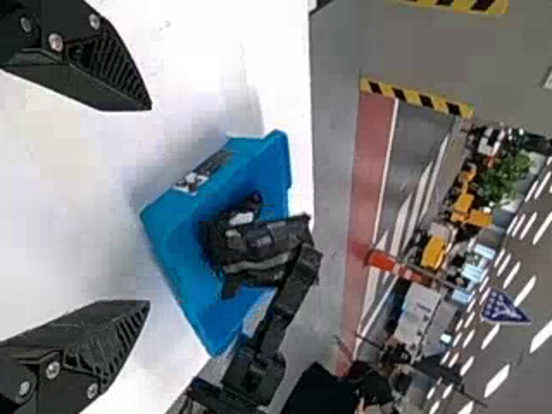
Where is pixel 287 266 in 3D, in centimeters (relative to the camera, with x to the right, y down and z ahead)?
(1.3, 6.8, 42.9)

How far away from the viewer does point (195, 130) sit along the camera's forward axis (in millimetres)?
474

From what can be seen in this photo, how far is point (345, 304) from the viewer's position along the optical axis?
16.433 feet

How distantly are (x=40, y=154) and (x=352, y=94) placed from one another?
2.600 m

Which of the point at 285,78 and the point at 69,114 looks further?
the point at 285,78

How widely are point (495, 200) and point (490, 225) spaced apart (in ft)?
3.436

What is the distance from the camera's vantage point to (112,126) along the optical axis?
378 millimetres

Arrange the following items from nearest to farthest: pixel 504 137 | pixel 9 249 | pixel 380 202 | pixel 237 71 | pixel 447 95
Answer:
pixel 9 249 < pixel 237 71 < pixel 447 95 < pixel 380 202 < pixel 504 137

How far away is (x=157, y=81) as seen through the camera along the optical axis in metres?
0.402

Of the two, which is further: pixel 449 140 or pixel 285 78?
pixel 449 140

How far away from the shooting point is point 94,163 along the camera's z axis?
37.5cm

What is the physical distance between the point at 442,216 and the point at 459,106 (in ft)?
24.610

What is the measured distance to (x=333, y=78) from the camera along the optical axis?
7.778 ft

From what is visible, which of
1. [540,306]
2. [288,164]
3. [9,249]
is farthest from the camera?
[540,306]

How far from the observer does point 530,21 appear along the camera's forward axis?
6.111ft

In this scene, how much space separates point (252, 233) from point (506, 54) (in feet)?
7.307

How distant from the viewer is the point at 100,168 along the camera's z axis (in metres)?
0.384

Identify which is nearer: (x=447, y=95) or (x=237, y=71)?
(x=237, y=71)

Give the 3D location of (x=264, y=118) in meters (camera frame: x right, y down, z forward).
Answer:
(-0.018, -0.140, 0.587)

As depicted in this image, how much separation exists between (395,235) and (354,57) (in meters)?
4.097

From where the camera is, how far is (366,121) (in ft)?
10.226

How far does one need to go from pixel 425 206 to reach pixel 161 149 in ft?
25.002

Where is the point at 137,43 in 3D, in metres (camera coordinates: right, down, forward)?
(-0.136, -0.161, 0.366)
